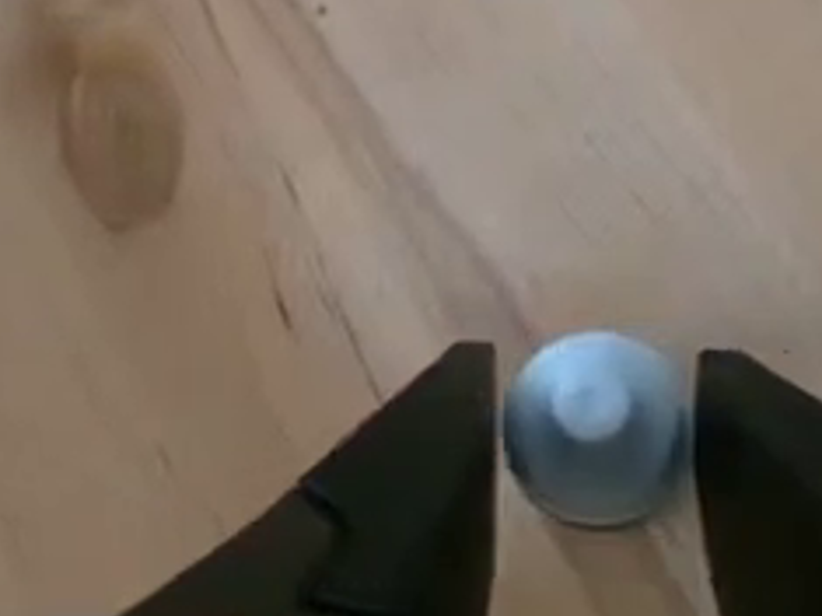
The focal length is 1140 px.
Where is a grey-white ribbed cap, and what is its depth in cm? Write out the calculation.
Pixel: (599, 393)
Endpoints: (596, 334), (596, 526)
Apparent size = 526 - 334 = 192 px
Actual size ~ 1.8 cm
Depth = focal length * actual size / apparent size = 1140 * 1.8 / 192 = 10.7 cm
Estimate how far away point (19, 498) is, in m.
0.138
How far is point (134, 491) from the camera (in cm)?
13.7
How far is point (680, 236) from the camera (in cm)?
14.1
